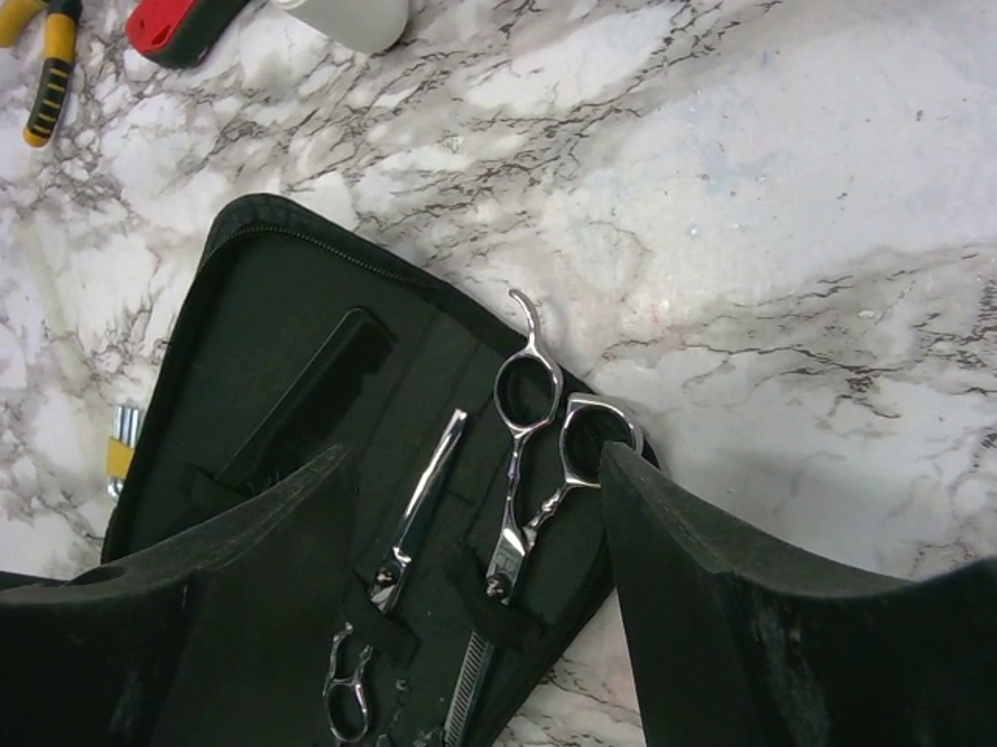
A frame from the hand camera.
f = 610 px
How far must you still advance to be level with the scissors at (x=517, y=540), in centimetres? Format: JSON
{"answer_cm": 0.8}
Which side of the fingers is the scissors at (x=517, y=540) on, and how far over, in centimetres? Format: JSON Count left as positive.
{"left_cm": -1.1}
